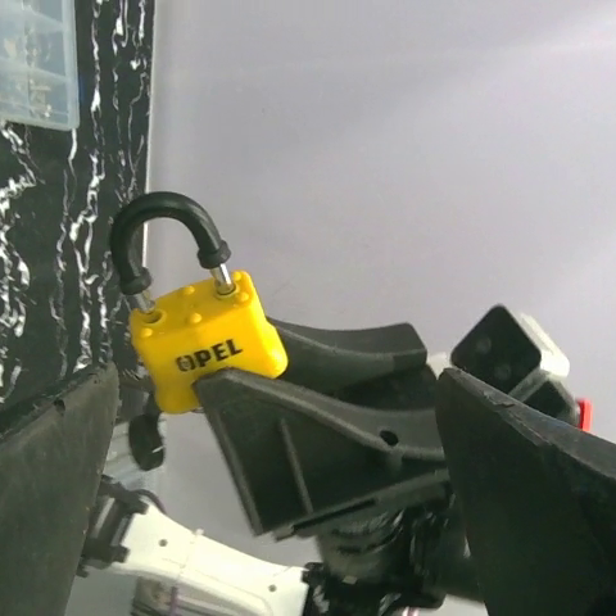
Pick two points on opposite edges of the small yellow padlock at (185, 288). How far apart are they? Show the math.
Physical span ≈ 6.2 cm
Edges: (148, 194), (218, 370)
Apparent span = √((218 - 148)² + (370 - 194)²) = 189 px
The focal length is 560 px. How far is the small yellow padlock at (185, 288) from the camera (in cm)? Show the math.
Distance = focal length · physical span / apparent span = 560 · 6.2 / 189 = 18.4 cm
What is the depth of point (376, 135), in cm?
71.6
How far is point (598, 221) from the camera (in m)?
0.633
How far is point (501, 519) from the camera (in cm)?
10.5
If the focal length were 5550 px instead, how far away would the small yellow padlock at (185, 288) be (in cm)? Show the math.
Distance = focal length · physical span / apparent span = 5550 · 6.2 / 189 = 182.1 cm
